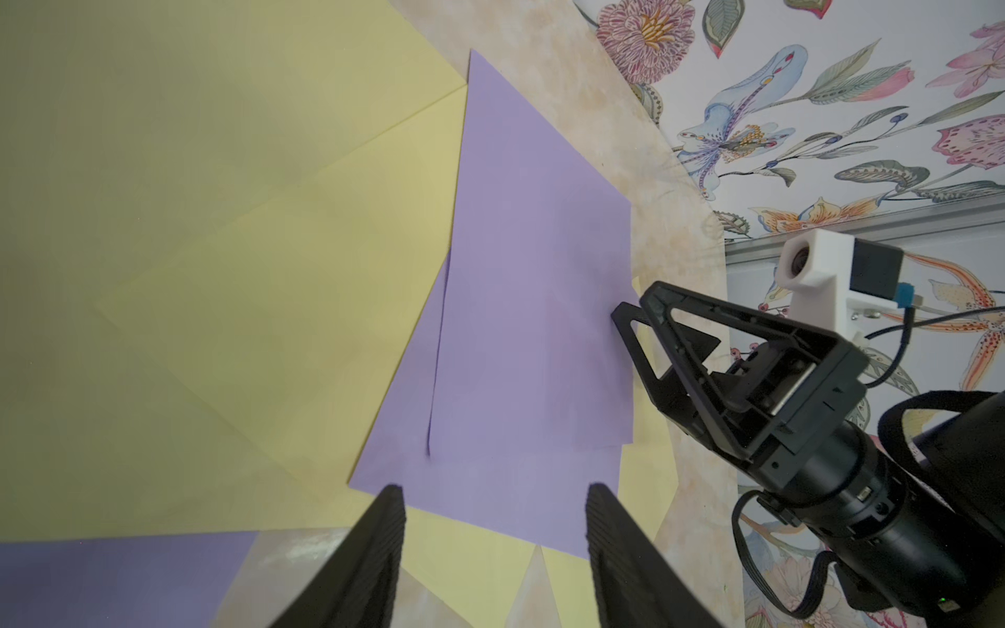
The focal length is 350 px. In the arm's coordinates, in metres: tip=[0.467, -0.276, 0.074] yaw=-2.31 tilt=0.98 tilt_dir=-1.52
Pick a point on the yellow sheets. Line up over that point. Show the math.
Yellow sheets: at (245, 245)
Going straight down, the gripper lands at: (386, 465)
Error right in the picture: about -0.052 m
Error up in the picture: about 0.070 m
Picture right, in the arm's axes = (cos(yaw), sin(yaw)) = (cos(-2.31), sin(-2.31)) = (-0.674, -0.739)
Picture up, in the arm's axes = (-sin(yaw), cos(yaw)) = (0.739, -0.674)
Move = error right * picture right + error up * picture up = -0.052 * (-0.674, -0.739) + 0.070 * (0.739, -0.674) = (0.087, -0.009) m
Target = tip + move = (0.467, -0.276) + (0.087, -0.009) = (0.554, -0.285) m
Distance to move = sqrt(0.087^2 + (-0.009)^2) = 0.087 m
Lined up before the move (within 0.02 m)? 0.087 >= 0.02, so no
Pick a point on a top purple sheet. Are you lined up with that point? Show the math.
Top purple sheet: at (533, 326)
Going straight down, the gripper lands at: (386, 465)
Error right in the picture: about 0.090 m
Error up in the picture: about 0.057 m
Picture right, in the arm's axes = (cos(yaw), sin(yaw)) = (cos(-2.31), sin(-2.31)) = (-0.674, -0.739)
Picture up, in the arm's axes = (-sin(yaw), cos(yaw)) = (0.739, -0.674)
Move = error right * picture right + error up * picture up = 0.090 * (-0.674, -0.739) + 0.057 * (0.739, -0.674) = (-0.019, -0.105) m
Target = tip + move = (0.467, -0.276) + (-0.019, -0.105) = (0.448, -0.381) m
Distance to move = sqrt((-0.019)^2 + (-0.105)^2) = 0.107 m
Lined up (within 0.02 m)? 0.107 >= 0.02, so no
